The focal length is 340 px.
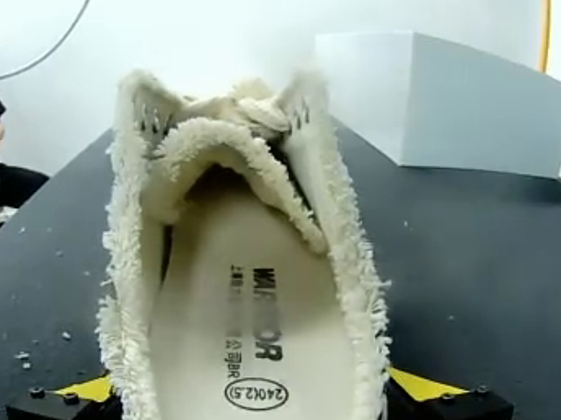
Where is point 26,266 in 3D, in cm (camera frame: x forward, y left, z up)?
(17.3, 16.0, -3.1)

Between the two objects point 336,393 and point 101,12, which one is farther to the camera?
point 101,12

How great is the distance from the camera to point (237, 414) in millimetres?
75

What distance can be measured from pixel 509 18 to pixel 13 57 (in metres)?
2.535

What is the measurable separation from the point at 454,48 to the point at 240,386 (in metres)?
0.352

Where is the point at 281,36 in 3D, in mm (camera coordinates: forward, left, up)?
(1400, -11, 778)

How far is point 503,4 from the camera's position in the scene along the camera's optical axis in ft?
4.232

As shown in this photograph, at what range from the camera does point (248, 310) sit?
10.9 centimetres

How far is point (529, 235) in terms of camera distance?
231 millimetres

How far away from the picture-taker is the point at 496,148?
0.350 meters

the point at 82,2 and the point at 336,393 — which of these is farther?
the point at 82,2

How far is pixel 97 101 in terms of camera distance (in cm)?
144.1

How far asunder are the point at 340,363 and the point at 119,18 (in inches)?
65.87

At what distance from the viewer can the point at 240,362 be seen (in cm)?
9.1

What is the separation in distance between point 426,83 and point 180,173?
0.943ft

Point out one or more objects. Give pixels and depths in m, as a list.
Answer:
- fuzzy-edged shoe (251, 337): 0.100 m

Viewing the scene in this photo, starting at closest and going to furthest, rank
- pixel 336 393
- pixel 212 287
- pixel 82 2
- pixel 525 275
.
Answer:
pixel 336 393 < pixel 212 287 < pixel 525 275 < pixel 82 2

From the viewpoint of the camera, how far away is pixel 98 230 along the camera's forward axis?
0.702 feet
